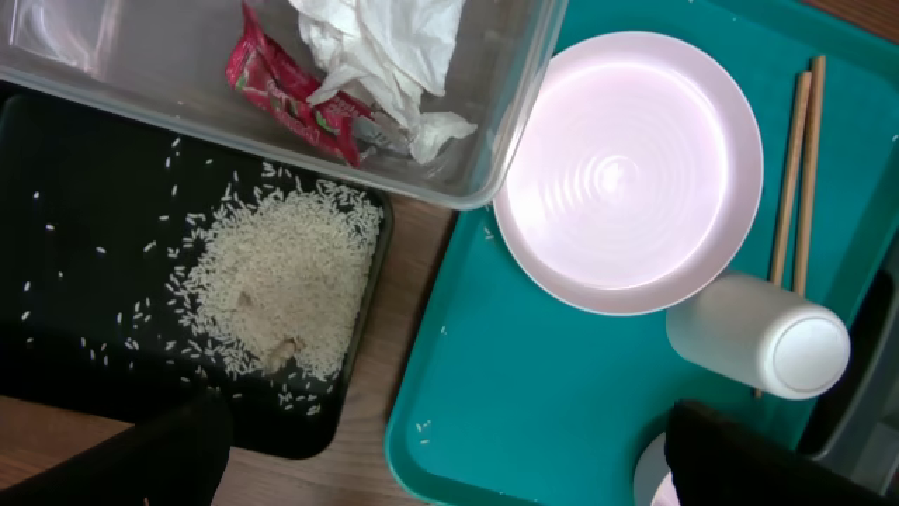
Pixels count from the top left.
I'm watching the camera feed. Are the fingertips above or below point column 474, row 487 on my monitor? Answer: above
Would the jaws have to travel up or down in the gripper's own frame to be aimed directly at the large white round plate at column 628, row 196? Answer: down
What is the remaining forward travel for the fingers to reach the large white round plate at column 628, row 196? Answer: ~23.7cm
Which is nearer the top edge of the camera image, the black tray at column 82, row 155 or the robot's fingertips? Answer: the black tray at column 82, row 155
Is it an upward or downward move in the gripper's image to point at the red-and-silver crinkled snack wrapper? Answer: up
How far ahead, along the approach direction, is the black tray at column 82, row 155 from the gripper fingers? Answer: ~21.9cm
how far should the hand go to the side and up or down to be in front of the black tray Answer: 23.9cm to the left; 0.1cm up
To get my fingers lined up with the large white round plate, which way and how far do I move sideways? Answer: 12.5cm to the right
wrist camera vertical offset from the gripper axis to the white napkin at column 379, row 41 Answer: 6.7cm up
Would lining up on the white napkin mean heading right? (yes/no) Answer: no
